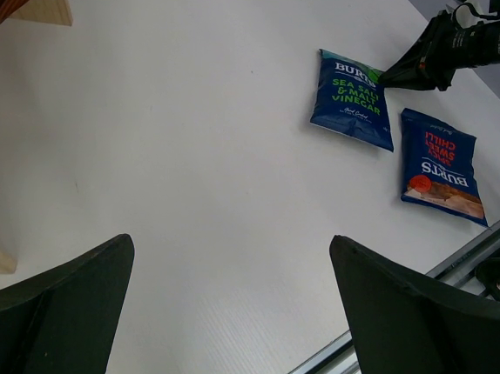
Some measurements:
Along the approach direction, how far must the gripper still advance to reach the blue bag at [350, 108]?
36.2 centimeters
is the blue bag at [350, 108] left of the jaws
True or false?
false
